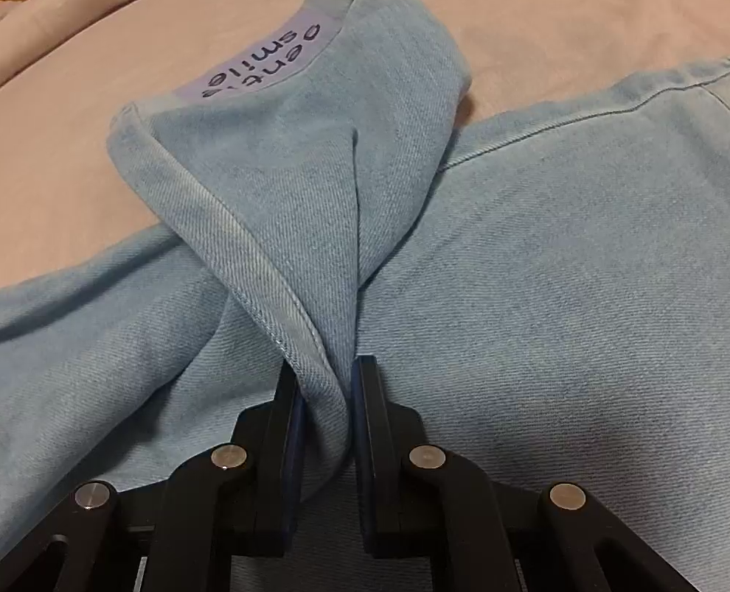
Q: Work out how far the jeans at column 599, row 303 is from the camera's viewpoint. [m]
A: 0.111 m
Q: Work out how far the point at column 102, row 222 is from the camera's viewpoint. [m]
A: 0.179 m
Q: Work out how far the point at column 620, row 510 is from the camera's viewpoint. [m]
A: 0.083 m
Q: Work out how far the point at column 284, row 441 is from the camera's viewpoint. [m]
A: 0.084 m
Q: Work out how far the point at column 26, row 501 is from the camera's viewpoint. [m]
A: 0.103 m
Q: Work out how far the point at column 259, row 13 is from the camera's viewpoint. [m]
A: 0.271 m
